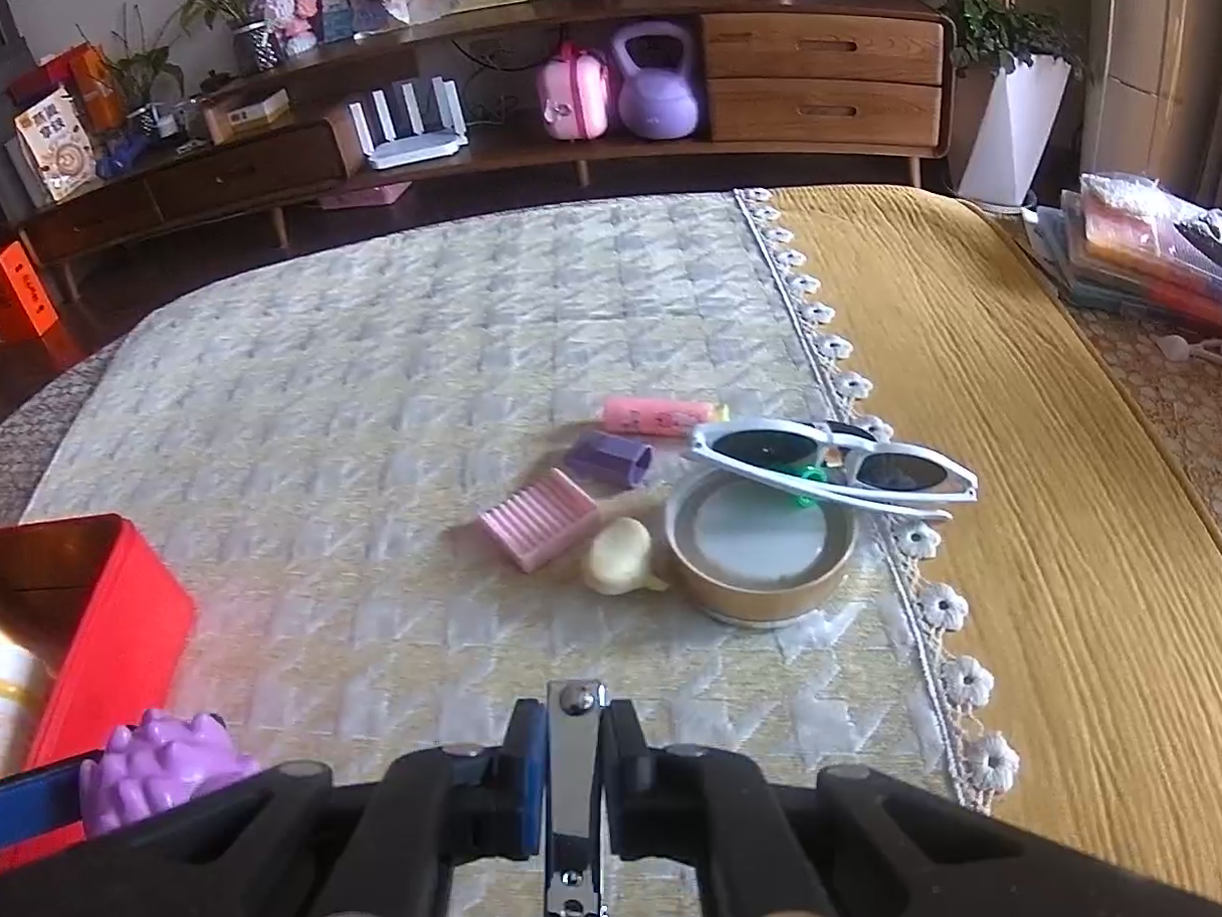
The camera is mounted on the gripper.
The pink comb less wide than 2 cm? No.
